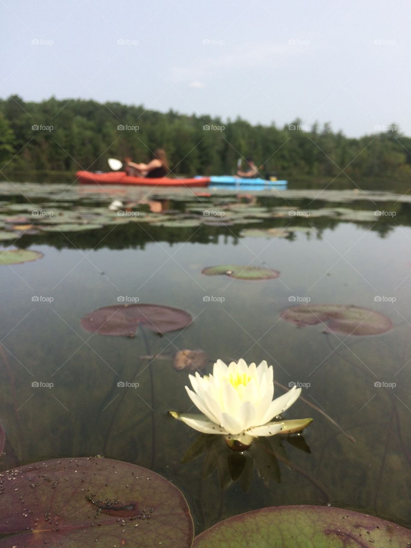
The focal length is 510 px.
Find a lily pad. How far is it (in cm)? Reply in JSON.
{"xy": [134, 317], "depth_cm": 69.5}
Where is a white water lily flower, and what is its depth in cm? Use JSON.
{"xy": [239, 403], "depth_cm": 43.5}
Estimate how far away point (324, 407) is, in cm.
50.9
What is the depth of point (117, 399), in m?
0.52
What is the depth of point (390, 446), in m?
0.46
